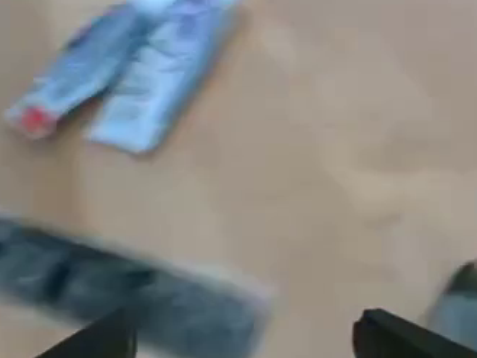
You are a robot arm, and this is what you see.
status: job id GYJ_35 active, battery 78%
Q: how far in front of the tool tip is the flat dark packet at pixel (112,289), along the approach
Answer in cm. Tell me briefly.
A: Around 5.1 centimeters forward.
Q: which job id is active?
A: GYJ_35
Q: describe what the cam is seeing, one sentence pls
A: A blurry view of a tan surface with light blue strip-like pieces at the top left, one with a red spot, a long dark grey strip at the lower left, a partly visible dark object at the right edge, and black gripper fingers at the bottom.
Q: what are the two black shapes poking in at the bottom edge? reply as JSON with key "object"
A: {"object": "gripper fingers"}
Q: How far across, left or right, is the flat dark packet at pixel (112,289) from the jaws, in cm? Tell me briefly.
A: It's 4.0 centimeters to the left.
